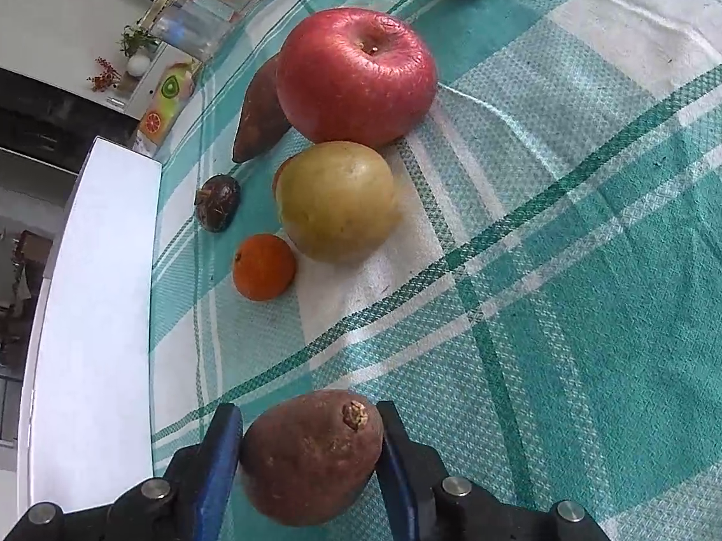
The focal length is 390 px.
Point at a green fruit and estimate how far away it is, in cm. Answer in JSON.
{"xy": [337, 206], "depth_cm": 13.2}
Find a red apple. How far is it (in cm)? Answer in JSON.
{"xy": [355, 77], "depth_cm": 12.3}
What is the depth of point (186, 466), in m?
0.086
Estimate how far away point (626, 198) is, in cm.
8.4
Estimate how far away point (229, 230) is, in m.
0.267
